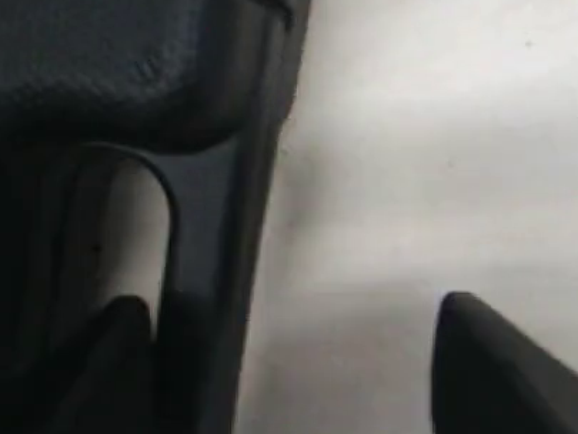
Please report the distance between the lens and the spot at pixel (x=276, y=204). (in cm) 16.0 cm
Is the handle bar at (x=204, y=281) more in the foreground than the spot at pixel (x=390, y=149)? Yes
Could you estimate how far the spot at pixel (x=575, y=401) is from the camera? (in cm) 8.3 cm
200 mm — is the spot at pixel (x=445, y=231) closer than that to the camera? Yes
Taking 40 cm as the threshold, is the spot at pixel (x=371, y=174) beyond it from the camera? No
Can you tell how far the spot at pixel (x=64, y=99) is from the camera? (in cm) 9.0 cm
